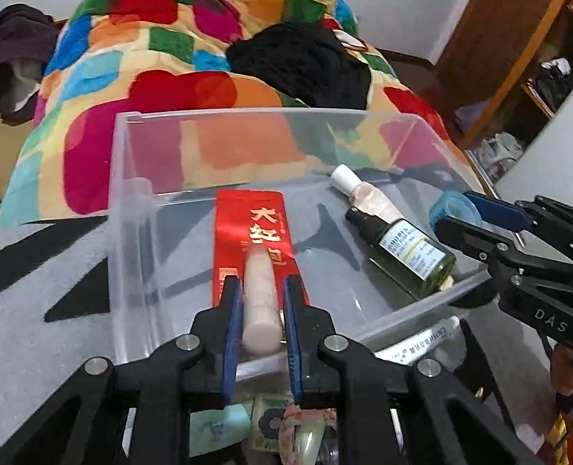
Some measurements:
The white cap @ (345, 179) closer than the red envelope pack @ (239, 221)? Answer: nope
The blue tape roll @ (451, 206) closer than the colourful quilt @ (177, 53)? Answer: yep
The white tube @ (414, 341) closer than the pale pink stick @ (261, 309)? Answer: nope
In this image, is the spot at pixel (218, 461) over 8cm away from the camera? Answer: yep
